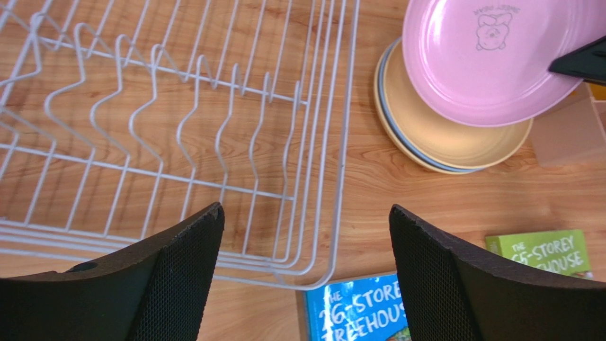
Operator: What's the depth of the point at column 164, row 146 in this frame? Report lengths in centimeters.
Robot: around 31.7 cm
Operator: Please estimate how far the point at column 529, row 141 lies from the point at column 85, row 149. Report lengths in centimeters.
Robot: around 57.6 cm
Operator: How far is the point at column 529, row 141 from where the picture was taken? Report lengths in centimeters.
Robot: around 46.0 cm
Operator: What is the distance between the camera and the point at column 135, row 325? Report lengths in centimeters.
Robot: around 7.3 cm
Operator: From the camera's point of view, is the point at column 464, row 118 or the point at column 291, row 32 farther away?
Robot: the point at column 291, row 32
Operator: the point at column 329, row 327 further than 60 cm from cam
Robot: nope
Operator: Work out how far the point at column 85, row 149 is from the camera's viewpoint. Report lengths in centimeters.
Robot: around 29.6 cm
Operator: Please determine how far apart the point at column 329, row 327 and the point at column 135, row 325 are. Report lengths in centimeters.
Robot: around 25.6 cm
